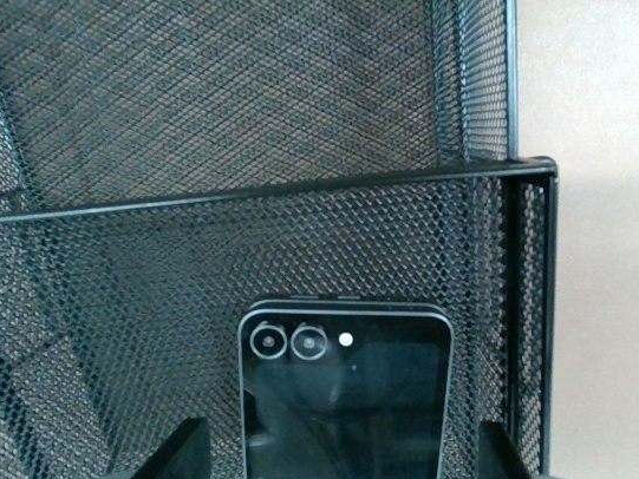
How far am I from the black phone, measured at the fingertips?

1.0 inches in a straight line.

